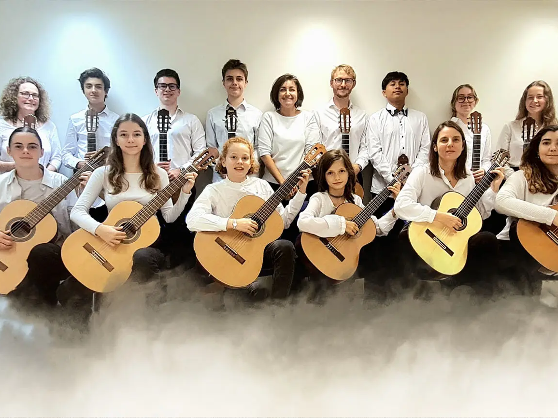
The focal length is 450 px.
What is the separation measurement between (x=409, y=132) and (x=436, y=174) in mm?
267

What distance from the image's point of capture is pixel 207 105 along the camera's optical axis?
2.36 m

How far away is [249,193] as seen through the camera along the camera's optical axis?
7.13 ft

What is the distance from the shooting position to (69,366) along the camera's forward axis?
7.15 feet

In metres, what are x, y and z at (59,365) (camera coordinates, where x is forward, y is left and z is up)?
(2.18, 1.04, -0.75)

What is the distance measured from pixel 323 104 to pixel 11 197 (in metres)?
1.60

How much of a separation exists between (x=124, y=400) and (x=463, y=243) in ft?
5.83

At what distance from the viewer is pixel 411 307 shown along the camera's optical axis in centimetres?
220

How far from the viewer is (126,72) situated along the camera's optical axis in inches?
91.7

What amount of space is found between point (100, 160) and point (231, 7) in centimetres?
103

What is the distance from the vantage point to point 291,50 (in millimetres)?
2326

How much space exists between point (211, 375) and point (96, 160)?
3.91 ft

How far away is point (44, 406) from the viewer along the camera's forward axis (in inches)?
84.6

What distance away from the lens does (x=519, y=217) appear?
2.11 meters

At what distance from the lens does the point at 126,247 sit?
212cm

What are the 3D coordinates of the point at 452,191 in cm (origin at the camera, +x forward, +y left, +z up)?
(215, -85, 9)

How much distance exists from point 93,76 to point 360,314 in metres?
1.79

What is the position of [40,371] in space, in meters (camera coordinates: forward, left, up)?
(2.17, 1.13, -0.77)
